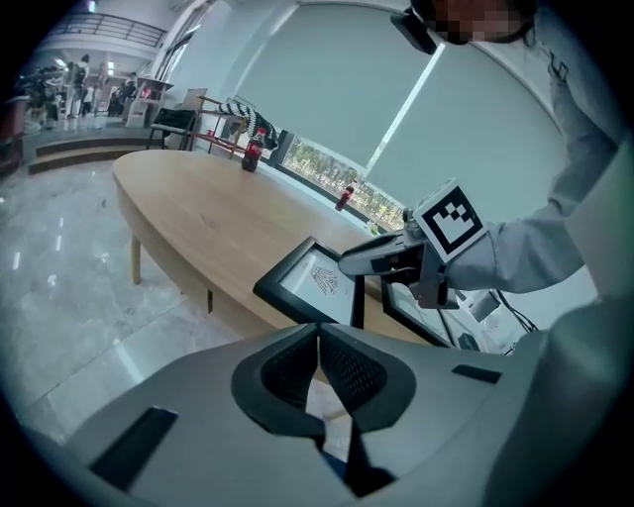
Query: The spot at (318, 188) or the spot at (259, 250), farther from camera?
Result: spot at (318, 188)
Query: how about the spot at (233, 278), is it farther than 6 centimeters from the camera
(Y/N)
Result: Y
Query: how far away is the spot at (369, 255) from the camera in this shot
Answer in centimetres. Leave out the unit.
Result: 18.8
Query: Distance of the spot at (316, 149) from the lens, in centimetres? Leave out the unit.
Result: 126.2
